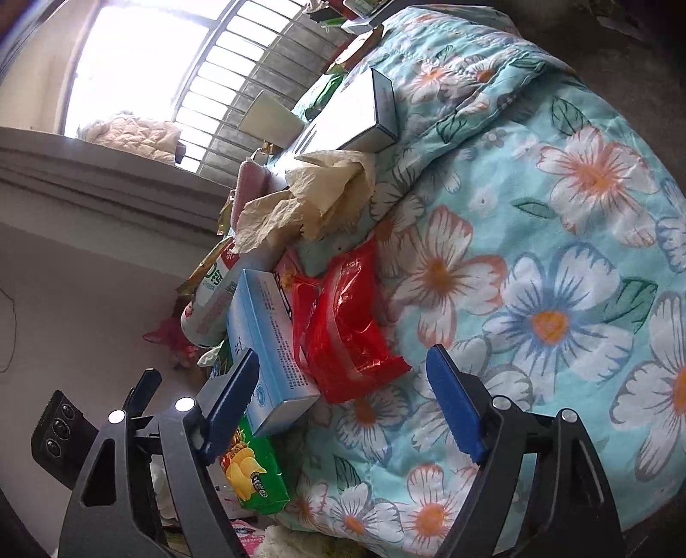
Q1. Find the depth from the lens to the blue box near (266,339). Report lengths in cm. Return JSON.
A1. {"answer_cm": 18.0}

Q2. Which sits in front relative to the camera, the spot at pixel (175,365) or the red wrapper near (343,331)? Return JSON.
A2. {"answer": "red wrapper near (343,331)"}

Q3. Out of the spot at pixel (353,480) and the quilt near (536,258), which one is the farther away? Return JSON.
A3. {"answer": "spot at pixel (353,480)"}

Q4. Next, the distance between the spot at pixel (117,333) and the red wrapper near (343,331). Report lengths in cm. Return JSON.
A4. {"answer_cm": 161.9}

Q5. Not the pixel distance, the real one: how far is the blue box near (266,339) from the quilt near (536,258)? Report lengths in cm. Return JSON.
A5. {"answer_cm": 17.3}

